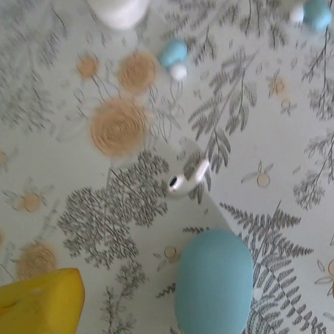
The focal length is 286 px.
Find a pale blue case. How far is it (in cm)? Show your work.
Location: (214, 286)
Opposite edges: (175, 284), (252, 291)
Size in the image = √((252 − 175)² + (291 − 284)²) = 77 px
Actual size ≈ 4.0 cm
Depth = focal length × actual size / size in the image = 286 × 4.0 / 77 = 14.9 cm
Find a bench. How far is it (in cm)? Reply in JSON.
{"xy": [54, 184], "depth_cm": 19.5}
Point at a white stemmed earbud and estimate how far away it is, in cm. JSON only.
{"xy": [184, 179], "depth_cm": 17.8}
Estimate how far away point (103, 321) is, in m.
0.17
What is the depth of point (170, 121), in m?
0.19
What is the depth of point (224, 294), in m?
0.14
